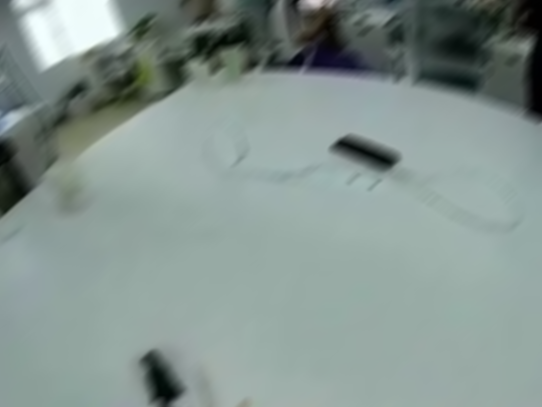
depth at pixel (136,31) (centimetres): 351.7
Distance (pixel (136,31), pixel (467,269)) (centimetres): 434.5
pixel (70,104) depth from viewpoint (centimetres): 391.3
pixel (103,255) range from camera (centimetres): 41.3
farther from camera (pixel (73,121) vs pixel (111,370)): pixel (73,121)
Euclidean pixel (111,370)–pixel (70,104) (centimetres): 480.7
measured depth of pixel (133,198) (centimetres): 52.4
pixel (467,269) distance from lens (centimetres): 32.8
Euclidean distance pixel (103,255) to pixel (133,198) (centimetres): 13.8
